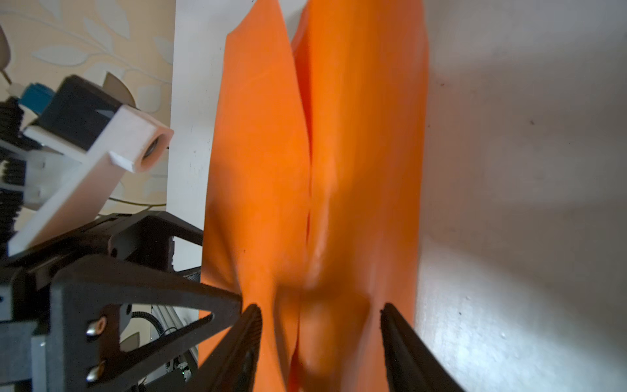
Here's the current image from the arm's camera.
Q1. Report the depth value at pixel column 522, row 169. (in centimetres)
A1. 10.5

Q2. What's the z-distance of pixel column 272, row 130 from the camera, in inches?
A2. 3.9

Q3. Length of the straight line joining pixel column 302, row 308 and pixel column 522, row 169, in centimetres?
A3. 11.9

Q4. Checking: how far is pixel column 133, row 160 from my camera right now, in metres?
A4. 0.129

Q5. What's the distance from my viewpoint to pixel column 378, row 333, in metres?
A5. 0.103

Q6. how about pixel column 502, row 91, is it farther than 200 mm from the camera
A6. no

